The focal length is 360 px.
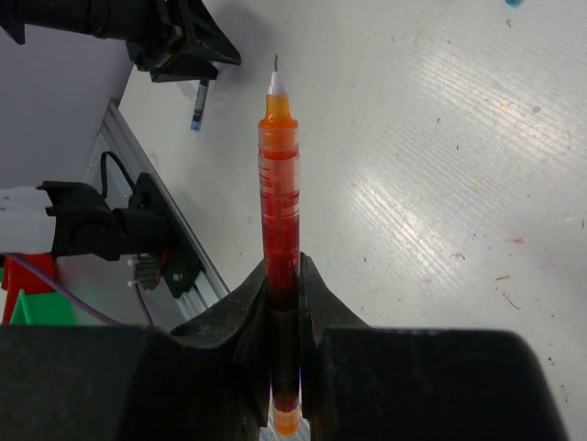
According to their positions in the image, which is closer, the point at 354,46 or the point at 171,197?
the point at 354,46

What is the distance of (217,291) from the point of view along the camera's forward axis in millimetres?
439

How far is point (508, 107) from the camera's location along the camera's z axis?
0.800 feet

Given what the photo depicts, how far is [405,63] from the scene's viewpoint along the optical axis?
29.2 centimetres

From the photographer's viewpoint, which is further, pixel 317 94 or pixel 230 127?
pixel 230 127

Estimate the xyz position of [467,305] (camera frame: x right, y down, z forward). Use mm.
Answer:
(120, 63, 258)

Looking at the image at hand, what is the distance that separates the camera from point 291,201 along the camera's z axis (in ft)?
0.287

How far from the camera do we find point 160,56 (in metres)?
0.356

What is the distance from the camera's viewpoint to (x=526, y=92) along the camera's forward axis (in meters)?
0.237

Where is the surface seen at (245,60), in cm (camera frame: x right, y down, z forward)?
(-6.4, -18.4, 41.8)

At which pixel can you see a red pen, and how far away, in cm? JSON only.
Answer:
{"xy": [280, 231], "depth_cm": 9.0}

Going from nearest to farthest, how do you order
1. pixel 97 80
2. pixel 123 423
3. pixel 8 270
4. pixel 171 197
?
pixel 123 423 < pixel 171 197 < pixel 97 80 < pixel 8 270

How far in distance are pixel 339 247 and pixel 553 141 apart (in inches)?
7.02

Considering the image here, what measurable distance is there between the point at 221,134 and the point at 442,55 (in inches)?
10.53

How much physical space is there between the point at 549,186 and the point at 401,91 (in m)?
0.132

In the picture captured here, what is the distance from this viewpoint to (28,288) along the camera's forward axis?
2.389 feet

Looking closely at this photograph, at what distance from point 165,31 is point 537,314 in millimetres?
383

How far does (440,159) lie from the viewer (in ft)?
0.894
